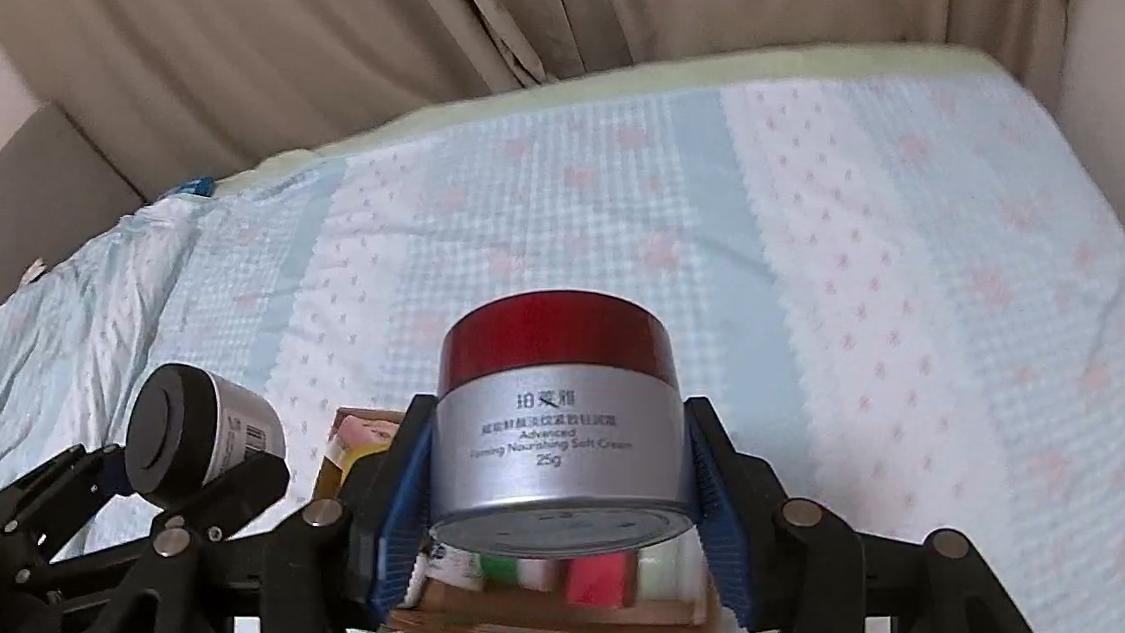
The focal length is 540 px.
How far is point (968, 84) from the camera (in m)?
0.544
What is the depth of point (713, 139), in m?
0.606
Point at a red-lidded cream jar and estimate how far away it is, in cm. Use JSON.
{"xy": [563, 447], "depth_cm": 8.5}
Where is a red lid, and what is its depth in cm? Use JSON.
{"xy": [553, 326], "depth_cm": 9.7}
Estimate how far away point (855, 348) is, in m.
0.412
